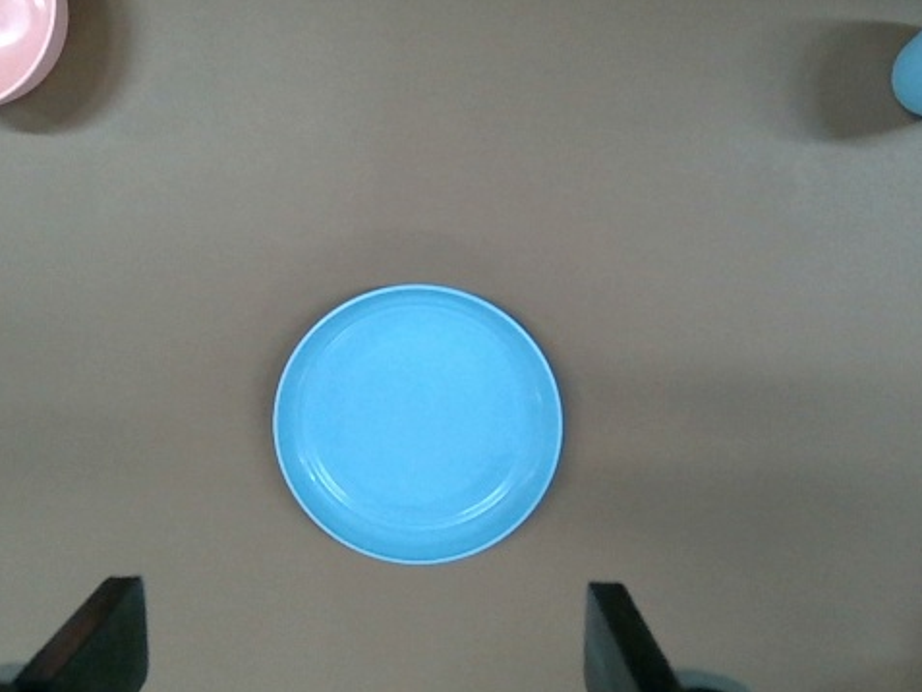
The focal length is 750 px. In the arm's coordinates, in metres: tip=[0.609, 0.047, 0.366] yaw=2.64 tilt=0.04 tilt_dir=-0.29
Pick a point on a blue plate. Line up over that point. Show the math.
Blue plate: pixel (420, 416)
Going straight down, the gripper lands at: (421, 349)
Offset right in the picture ≈ -0.001 m
Offset up in the picture ≈ -0.047 m
Picture right, in the arm's axes = (cos(yaw), sin(yaw)) = (cos(2.64), sin(2.64)) = (-0.877, 0.481)
Picture up, in the arm's axes = (-sin(yaw), cos(yaw)) = (-0.481, -0.877)
Move = offset right × picture right + offset up × picture up = -0.001 × (-0.877, 0.481) + (-0.047) × (-0.481, -0.877) = (0.023, 0.041) m
Goal = tip + move = (0.609, 0.047) + (0.023, 0.041) = (0.632, 0.088) m
Distance to move = √(0.023² + 0.041²) = 0.047 m
Lined up before the move (within 0.02 m)? 0.047 ≥ 0.02, so no
